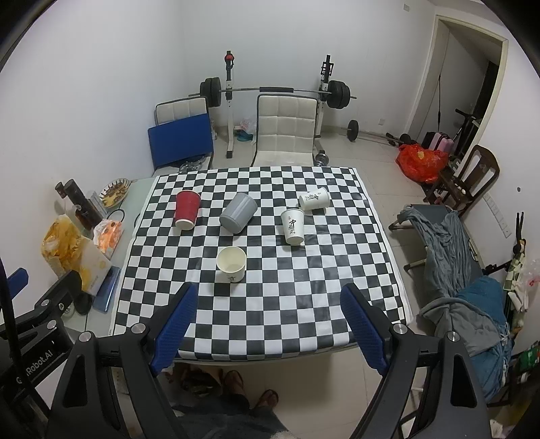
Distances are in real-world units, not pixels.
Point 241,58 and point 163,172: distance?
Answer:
In the real scene, point 241,58 and point 163,172 are separated by 62.4 in, point to point.
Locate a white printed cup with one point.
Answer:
293,225
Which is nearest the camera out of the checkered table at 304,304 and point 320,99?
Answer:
Checking the checkered table at 304,304 against point 320,99, the one with less depth is the checkered table at 304,304.
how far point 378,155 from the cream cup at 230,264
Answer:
Between point 378,155 and the cream cup at 230,264, the distance is 101.4 in.
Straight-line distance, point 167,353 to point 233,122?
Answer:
The actual distance between point 167,353 and point 233,122 is close to 103.8 in.
